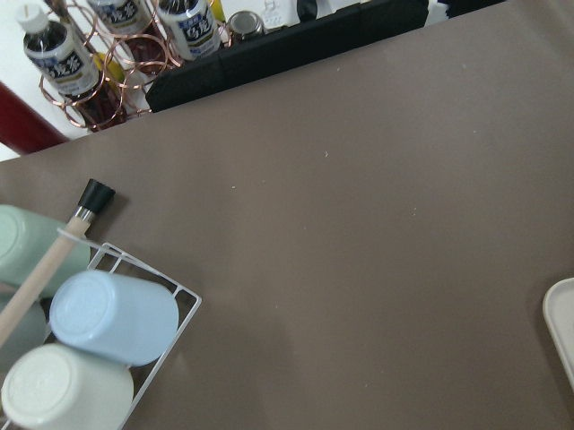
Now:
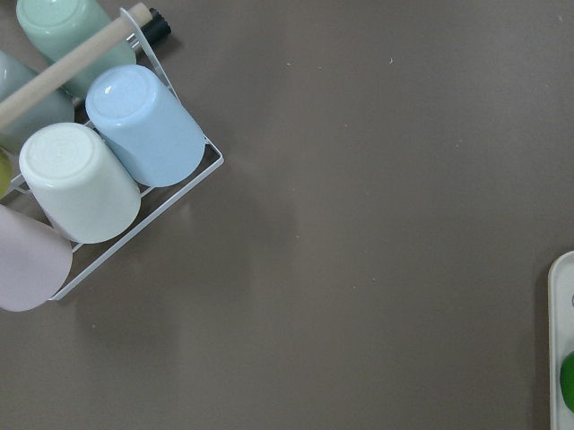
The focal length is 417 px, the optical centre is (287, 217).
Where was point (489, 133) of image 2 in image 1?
[438, 192]
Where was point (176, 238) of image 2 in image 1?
[177, 394]
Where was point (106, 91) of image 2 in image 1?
[66, 308]
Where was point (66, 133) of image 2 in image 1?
[40, 360]
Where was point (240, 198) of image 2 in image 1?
[228, 332]
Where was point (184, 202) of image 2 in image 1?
[175, 353]
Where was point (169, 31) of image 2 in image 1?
[114, 193]
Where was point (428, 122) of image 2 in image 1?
[379, 200]
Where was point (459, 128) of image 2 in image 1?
[410, 196]
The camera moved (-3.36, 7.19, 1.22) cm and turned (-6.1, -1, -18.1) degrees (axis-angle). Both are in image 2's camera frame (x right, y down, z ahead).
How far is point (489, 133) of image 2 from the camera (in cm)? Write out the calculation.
Same point in image 1: (438, 192)
Lens distortion: small
Corrected for the turn = (438, 192) rotated by (6.1, 1, 18.1) degrees = (454, 198)
Disparity in y = 198 − 133 = 65 px
Pixels from centre = 198 − 217 = -19 px
Depth = (focal length × move down − pixels from centre × move ahead) / disparity = (417 × 7.19 − (-19) × 1.22) / 65 = (2998.23 − (-23.18)) / 65 = 3021.41 / 65 = 46.5 cm
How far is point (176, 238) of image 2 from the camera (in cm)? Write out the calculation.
Same point in image 1: (177, 394)
Lens distortion: small
Corrected for the turn = (177, 394) rotated by (6.1, 1, 18.1) degrees = (147, 304)
Disparity in y = 304 − 238 = 66 px
Pixels from centre = 304 − 217 = 87 px
Depth = (focal length × move down − pixels from centre × move ahead) / disparity = (417 × 7.19 − 87 × 1.22) / 66 = (2998.23 − 106.14) / 66 = 2892.09 / 66 = 43.8 cm
